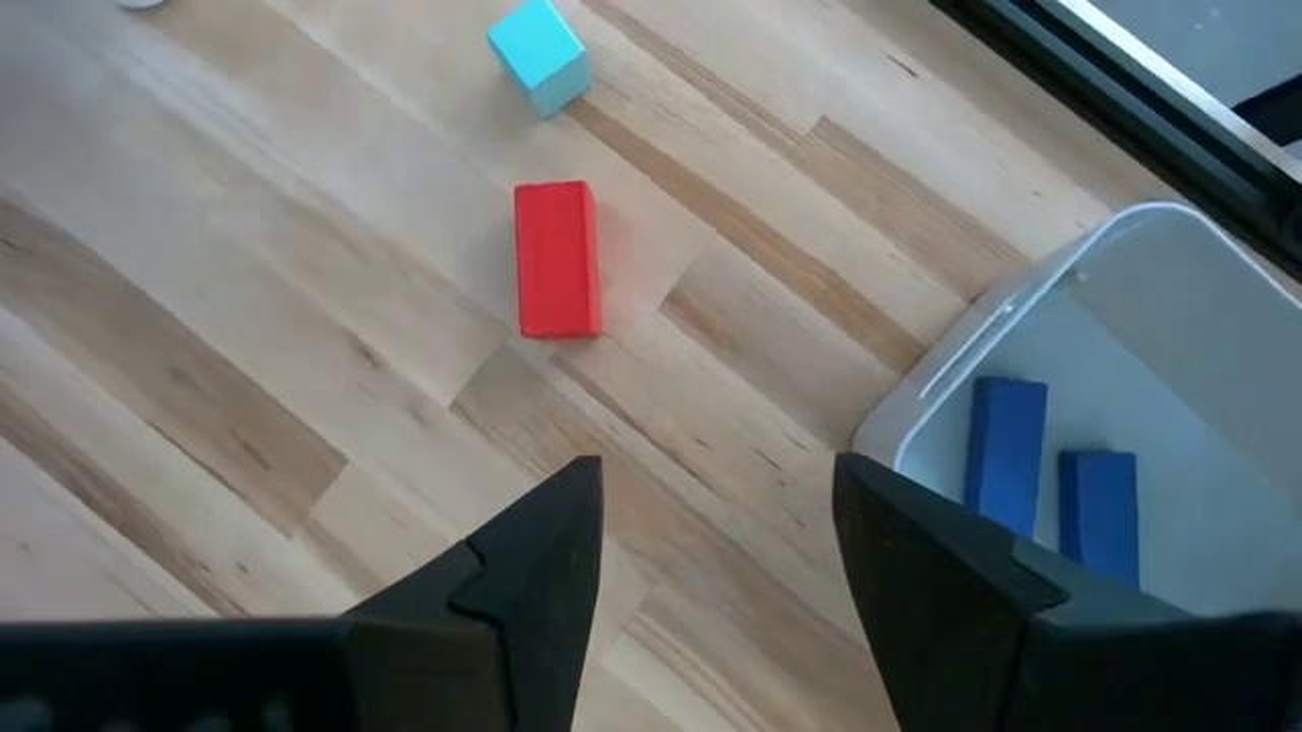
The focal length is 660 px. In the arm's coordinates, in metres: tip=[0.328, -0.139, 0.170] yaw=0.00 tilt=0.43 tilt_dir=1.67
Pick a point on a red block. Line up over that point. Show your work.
Red block: at (554, 204)
Where the gripper would land: (708, 437)
Error right in the image ≈ -0.061 m
Error up in the image ≈ 0.094 m
Image right, in the arm's axes = (cos(yaw), sin(yaw)) = (cos(0.00), sin(0.00)) = (1.000, 0.000)
Image up, in the arm's axes = (-sin(yaw), cos(yaw)) = (0.000, 1.000)
Move = error right · image right + error up · image up = -0.061 · (1.000, 0.000) + 0.094 · (0.000, 1.000) = (-0.061, 0.094) m
New position = tip + move = (0.328, -0.139) + (-0.061, 0.094) = (0.267, -0.045) m
Length of the move = √((-0.061)² + 0.094²) = 0.112 m
Lined up before moving (within 0.02 m)? 0.112 ≥ 0.02, so no
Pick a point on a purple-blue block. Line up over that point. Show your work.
Purple-blue block: at (1010, 403)
Where the gripper would land: (708, 437)
Error right in the image ≈ 0.125 m
Error up in the image ≈ 0.015 m
Image right, in the arm's axes = (cos(yaw), sin(yaw)) = (cos(0.00), sin(0.00)) = (1.000, 0.000)
Image up, in the arm's axes = (-sin(yaw), cos(yaw)) = (0.000, 1.000)
Move = error right · image right + error up · image up = 0.125 · (1.000, 0.000) + 0.015 · (0.000, 1.000) = (0.125, 0.015) m
New position = tip + move = (0.328, -0.139) + (0.125, 0.015) = (0.453, -0.124) m
Length of the move = √(0.125² + 0.015²) = 0.126 m
Lined up before moving (within 0.02 m)? 0.126 ≥ 0.02, so no
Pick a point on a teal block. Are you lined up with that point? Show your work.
Teal block: at (536, 43)
Where the gripper would land: (708, 437)
Error right in the image ≈ -0.070 m
Error up in the image ≈ 0.159 m
Image right, in the arm's axes = (cos(yaw), sin(yaw)) = (cos(0.00), sin(0.00)) = (1.000, 0.000)
Image up, in the arm's axes = (-sin(yaw), cos(yaw)) = (0.000, 1.000)
Move = error right · image right + error up · image up = -0.070 · (1.000, 0.000) + 0.159 · (0.000, 1.000) = (-0.070, 0.159) m
New position = tip + move = (0.328, -0.139) + (-0.070, 0.159) = (0.258, 0.020) m
Length of the move = √((-0.070)² + 0.159²) = 0.174 m
Lined up (within 0.02 m)? 0.174 ≥ 0.02, so no
